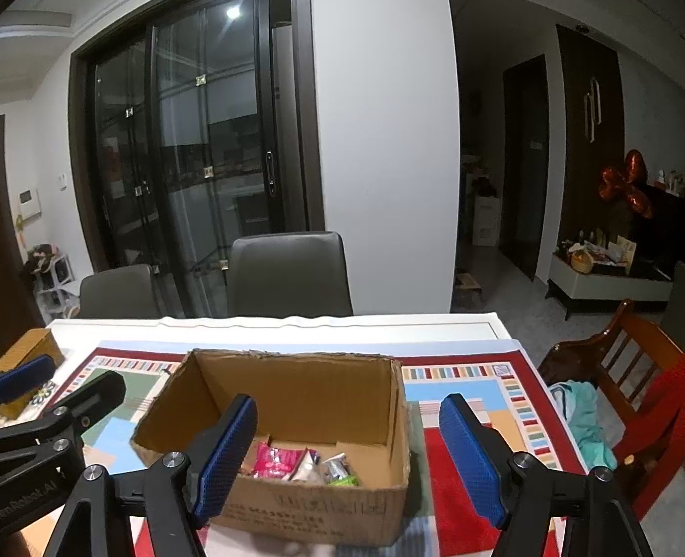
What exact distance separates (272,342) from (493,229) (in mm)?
3221

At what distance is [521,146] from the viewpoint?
8.126 feet

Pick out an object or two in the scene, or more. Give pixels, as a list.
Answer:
- wooden chair [642,394]

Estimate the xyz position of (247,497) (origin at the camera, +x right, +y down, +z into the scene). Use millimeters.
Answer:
(-73, 161, 179)

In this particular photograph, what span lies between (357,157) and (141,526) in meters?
1.296

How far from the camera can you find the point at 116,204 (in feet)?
4.910

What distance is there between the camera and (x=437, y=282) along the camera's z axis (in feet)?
4.579

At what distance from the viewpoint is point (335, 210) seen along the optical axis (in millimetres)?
1297

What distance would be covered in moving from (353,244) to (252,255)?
548 mm

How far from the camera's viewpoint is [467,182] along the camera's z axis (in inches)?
126.32

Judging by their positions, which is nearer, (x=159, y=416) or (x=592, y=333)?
(x=159, y=416)

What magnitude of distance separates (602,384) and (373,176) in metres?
1.096

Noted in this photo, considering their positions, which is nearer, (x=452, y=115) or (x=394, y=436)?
(x=394, y=436)

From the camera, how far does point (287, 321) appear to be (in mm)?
644

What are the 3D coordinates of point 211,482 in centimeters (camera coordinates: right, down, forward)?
(-3.8, 5.7, 6.7)

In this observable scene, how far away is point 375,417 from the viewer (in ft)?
1.040

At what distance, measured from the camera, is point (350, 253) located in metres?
1.369

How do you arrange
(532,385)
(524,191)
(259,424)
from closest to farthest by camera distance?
(259,424) < (532,385) < (524,191)
